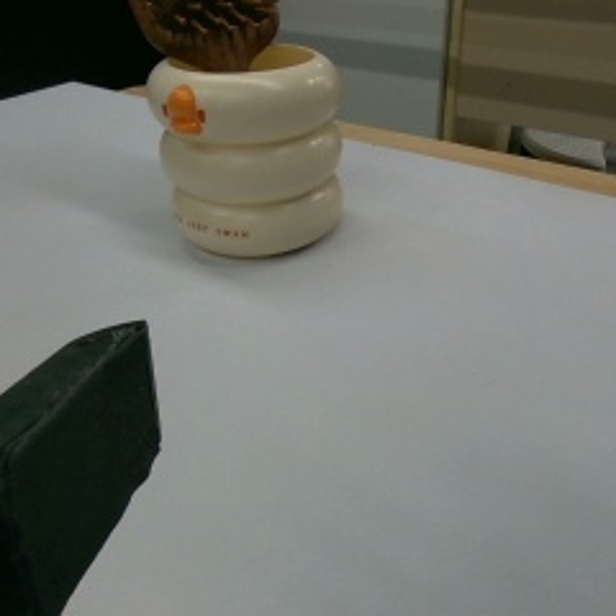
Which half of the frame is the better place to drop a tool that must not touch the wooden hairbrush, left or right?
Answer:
Right
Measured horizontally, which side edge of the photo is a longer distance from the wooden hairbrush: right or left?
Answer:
Right
